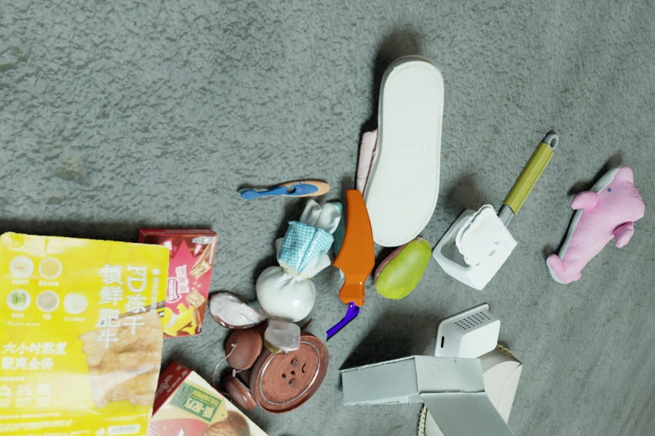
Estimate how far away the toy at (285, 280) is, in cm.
87.1
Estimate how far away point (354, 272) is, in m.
0.873
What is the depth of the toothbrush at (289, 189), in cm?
84.8
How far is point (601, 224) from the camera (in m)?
1.254
